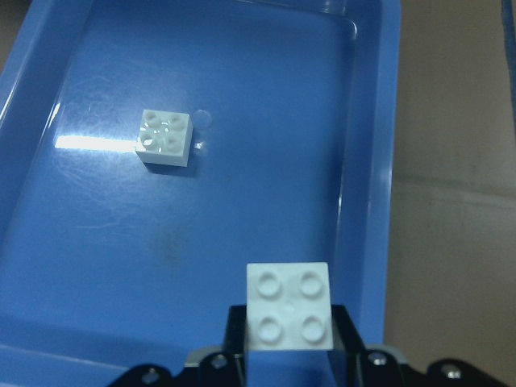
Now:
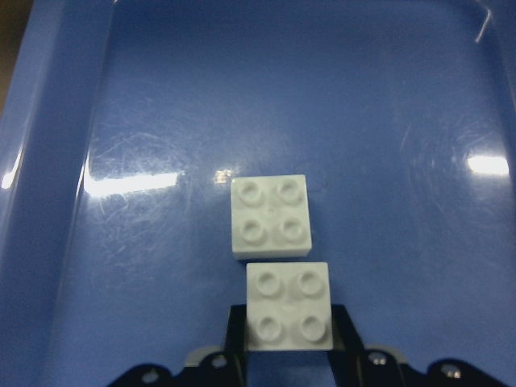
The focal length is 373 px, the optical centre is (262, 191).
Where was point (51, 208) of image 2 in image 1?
[33, 114]
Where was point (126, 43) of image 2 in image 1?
[100, 15]
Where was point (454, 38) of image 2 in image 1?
[327, 42]
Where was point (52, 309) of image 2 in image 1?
[25, 174]
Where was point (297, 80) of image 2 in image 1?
[210, 56]
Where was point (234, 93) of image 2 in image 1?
[166, 59]
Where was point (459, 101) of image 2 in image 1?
[316, 85]
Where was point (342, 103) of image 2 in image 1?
[236, 76]
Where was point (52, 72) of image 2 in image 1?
[44, 29]
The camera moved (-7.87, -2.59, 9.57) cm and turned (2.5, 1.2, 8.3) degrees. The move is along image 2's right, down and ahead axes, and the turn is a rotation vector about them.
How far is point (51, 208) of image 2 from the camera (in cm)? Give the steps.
Match in image 1: (33, 114)
Lens distortion: small
Without the rotation = (33, 114) rotated by (-2.5, -1.2, -8.3) degrees = (16, 164)
Disparity in y = 164 - 208 = -44 px
Pixels from centre = 164 - 191 = -27 px
Depth = (focal length * move down - pixels from centre * move ahead) / disparity = (373 * (-2.59) - (-27) * 9.57) / (-44) = (-966.07 - (-258.39)) / (-44) = -707.68 / (-44) = 16.1 cm
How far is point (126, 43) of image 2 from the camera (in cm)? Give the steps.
Match in image 1: (100, 15)
Lens distortion: small
Without the rotation = (100, 15) rotated by (-2.5, -1.2, -8.3) degrees = (71, 58)
Disparity in x = 71 - 126 = -55 px
Pixels from centre = 71 - 262 = -191 px
Depth = (focal length * move right - pixels from centre * move ahead) / disparity = (373 * (-7.87) - (-191) * 9.57) / (-55) = (-2935.51 - (-1827.87)) / (-55) = -1107.64 / (-55) = 20.1 cm
